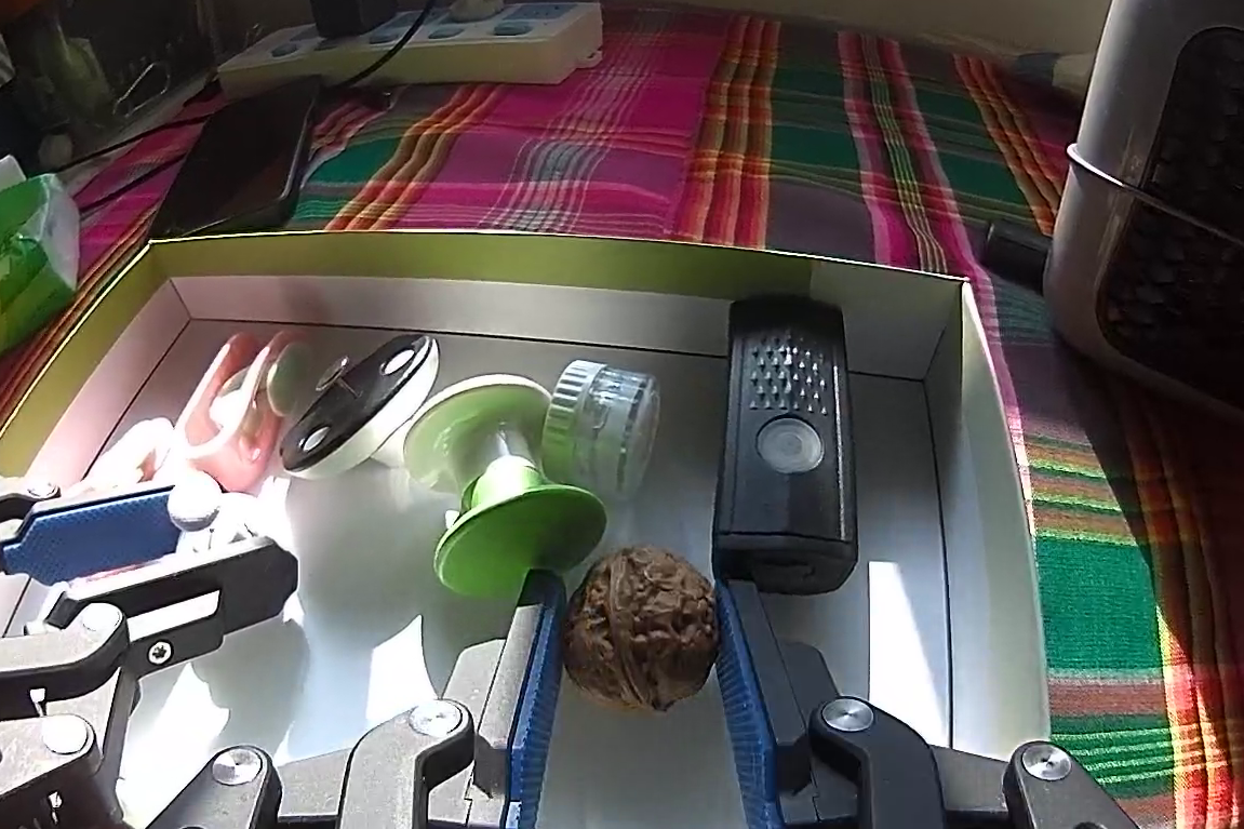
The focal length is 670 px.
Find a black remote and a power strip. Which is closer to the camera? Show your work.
Black remote: at (784, 500), depth ~ 11.8 cm
Power strip: at (531, 42), depth ~ 28.7 cm
Depths: 11.8 < 28.7
Answer: black remote
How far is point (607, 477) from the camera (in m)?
0.127
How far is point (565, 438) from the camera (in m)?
0.127
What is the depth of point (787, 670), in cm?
8.9
